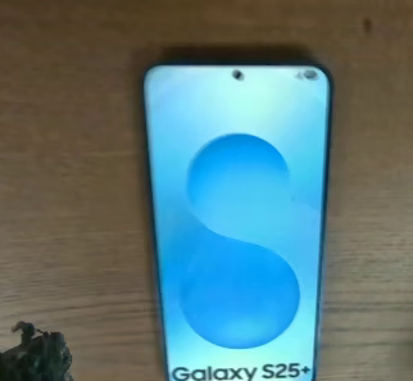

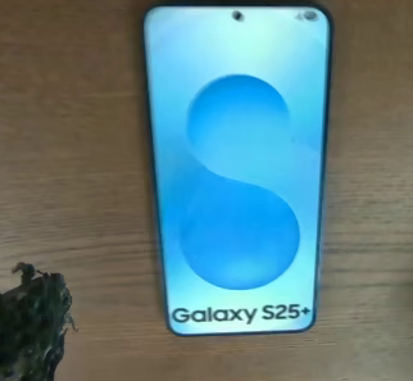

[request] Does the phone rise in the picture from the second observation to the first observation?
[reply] No
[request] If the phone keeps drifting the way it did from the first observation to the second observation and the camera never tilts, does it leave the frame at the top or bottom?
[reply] Top
